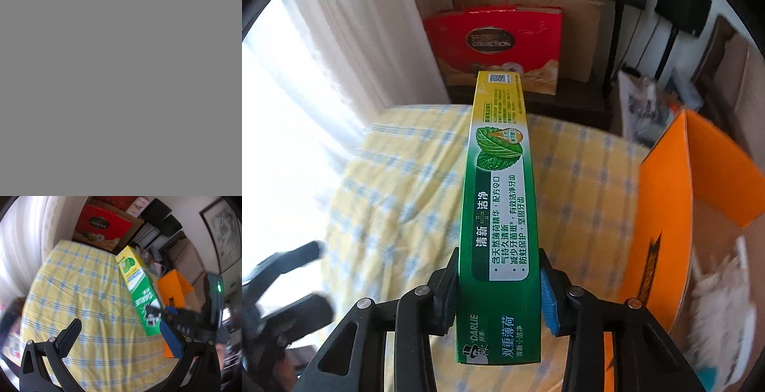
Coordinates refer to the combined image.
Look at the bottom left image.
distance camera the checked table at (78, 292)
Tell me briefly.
Estimated at 6.9 inches.
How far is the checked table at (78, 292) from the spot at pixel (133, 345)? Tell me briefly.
Straight line: 6.6 inches.
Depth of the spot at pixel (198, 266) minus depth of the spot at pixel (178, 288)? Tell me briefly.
The spot at pixel (198, 266) is 24.8 inches farther back.
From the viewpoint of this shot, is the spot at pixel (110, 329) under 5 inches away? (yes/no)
No
